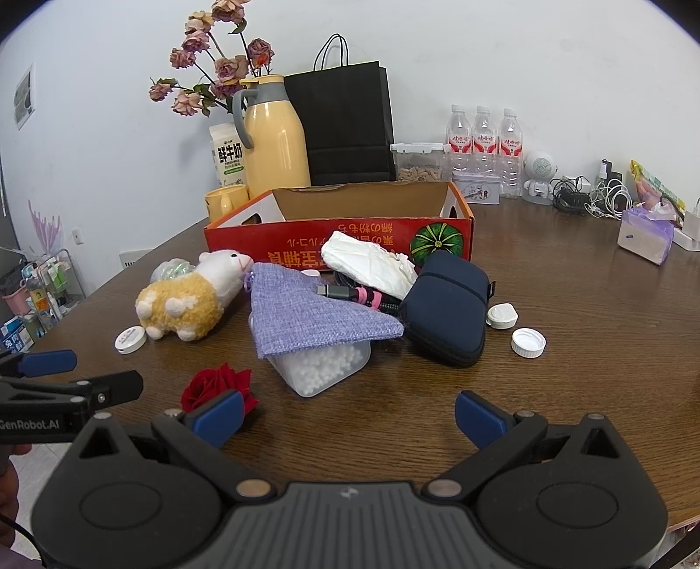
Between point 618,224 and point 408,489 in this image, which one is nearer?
point 408,489

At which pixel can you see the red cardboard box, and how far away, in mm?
(306,235), 358 mm

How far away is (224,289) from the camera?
12.02 inches

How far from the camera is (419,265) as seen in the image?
0.356 m

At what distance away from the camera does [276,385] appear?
0.240m

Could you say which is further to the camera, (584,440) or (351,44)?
(351,44)

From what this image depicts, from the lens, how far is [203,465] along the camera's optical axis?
2.44 inches

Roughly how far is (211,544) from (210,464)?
0.026 meters

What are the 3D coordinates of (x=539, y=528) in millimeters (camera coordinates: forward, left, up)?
(40, -32, -36)

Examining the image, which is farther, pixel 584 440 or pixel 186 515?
pixel 584 440

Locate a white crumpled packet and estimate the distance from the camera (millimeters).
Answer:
(372, 263), 294 millimeters

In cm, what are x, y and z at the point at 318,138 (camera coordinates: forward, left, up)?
(67.8, 7.5, 41.2)

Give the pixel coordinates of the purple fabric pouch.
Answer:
[306, 311]

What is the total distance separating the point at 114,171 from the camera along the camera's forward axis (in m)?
0.970

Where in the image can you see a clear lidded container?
(418, 164)

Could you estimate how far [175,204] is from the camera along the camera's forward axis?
0.995 m

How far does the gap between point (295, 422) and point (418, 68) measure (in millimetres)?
805

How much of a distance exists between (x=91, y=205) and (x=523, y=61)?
1.715m

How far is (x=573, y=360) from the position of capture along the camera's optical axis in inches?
8.86

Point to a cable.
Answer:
(350, 296)

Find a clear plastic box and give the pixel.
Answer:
(326, 366)

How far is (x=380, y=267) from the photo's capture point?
11.59 inches

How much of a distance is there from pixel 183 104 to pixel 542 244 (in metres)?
0.789
